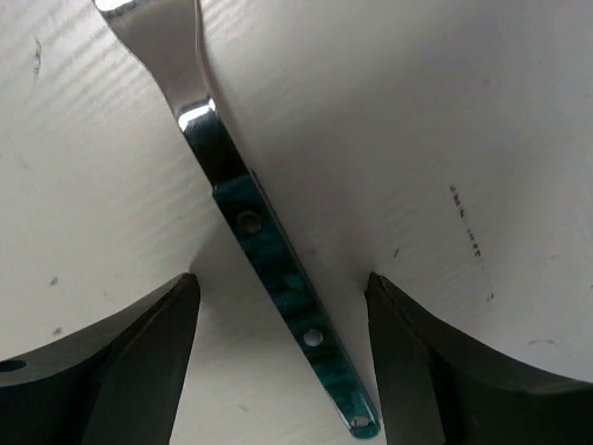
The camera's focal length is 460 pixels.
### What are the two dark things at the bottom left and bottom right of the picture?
The gripper's fingers

### Quick one: depth of the point at (265,246)? (Unit: centimeters)
13.6 centimetres

### How far away from the viewer does the point at (228,345) sit? (Unit: centimeters)
16.3 centimetres

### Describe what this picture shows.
A metal utensil with a dark green riveted handle lies on a pale, marked surface, with two black gripper fingers at the bottom of the view.

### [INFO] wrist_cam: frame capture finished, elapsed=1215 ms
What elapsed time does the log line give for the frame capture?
The log line gives an elapsed time of 1215 ms.

### Estimate depth: the point at (516,321). (Unit: centimeters)
15.5 centimetres

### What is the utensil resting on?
The utensil is resting on a pale surface with some dark marks.

